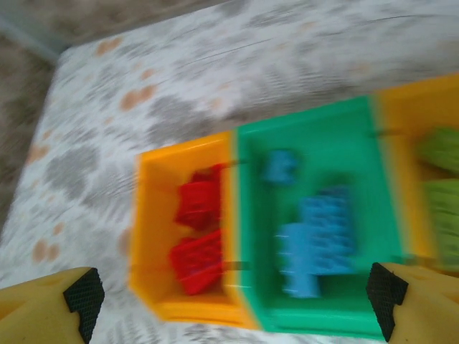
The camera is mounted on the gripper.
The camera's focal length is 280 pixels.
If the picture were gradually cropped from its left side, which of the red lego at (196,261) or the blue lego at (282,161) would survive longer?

the blue lego

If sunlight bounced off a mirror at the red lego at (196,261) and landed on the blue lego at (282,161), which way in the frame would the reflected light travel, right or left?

right

